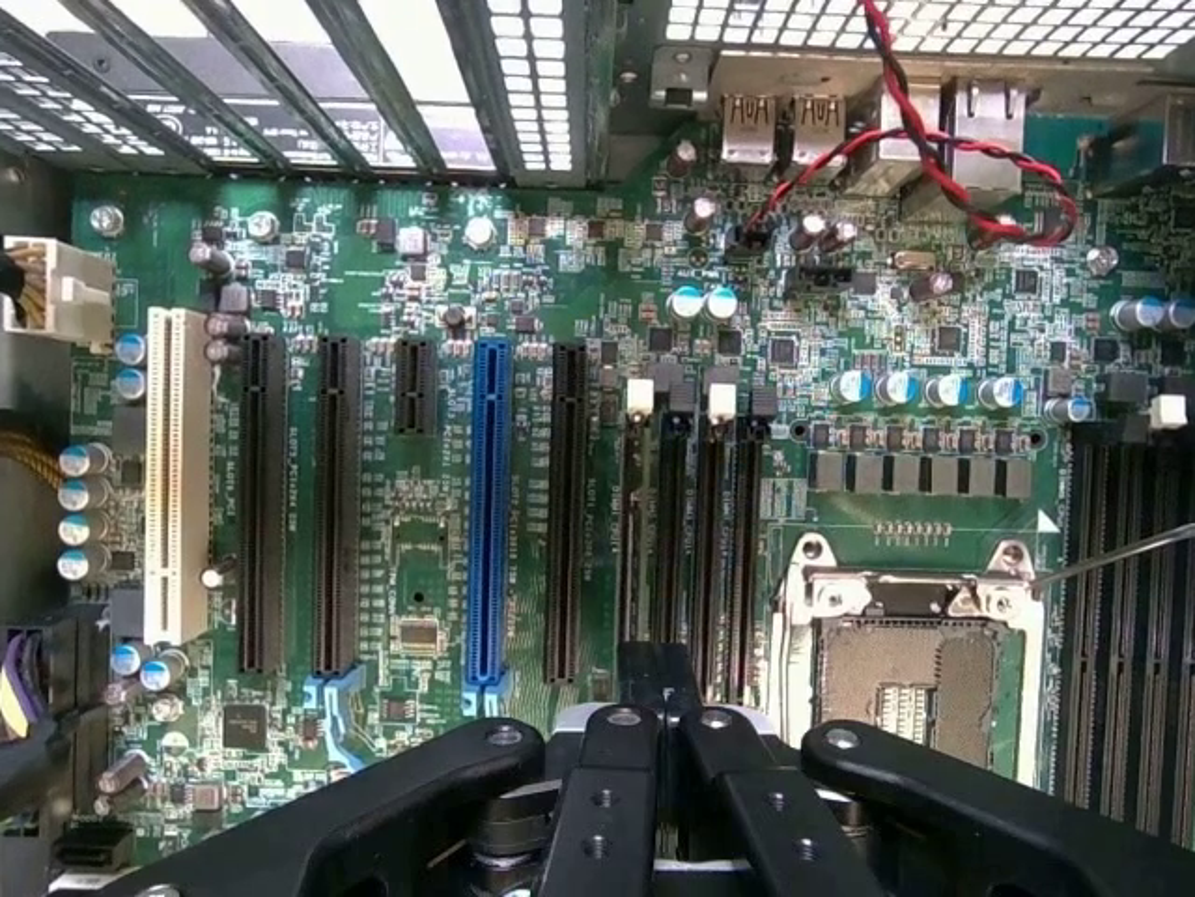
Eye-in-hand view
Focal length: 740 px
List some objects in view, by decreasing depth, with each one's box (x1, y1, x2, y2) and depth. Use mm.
green motherboard: [73, 148, 1191, 861]; 201 mm
white plastic connector: [1150, 394, 1188, 430]; 184 mm
white plastic connector: [144, 308, 211, 645]; 184 mm
white plastic connector: [626, 377, 655, 420]; 183 mm
white plastic connector: [708, 383, 738, 426]; 182 mm
white plastic connector: [2, 237, 116, 353]; 180 mm

